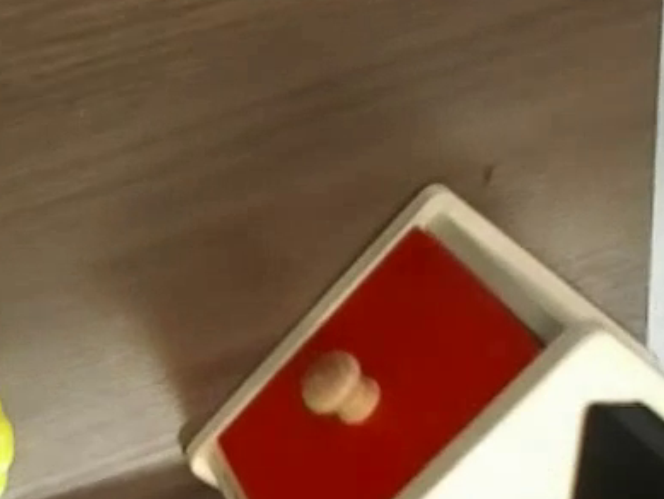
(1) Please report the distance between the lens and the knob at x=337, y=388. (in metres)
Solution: Approximately 0.460 metres.
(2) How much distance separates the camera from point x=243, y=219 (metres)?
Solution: Approximately 0.476 metres.
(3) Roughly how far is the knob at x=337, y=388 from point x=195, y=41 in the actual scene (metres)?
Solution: Approximately 0.133 metres.
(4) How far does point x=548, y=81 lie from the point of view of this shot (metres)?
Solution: Approximately 0.496 metres.
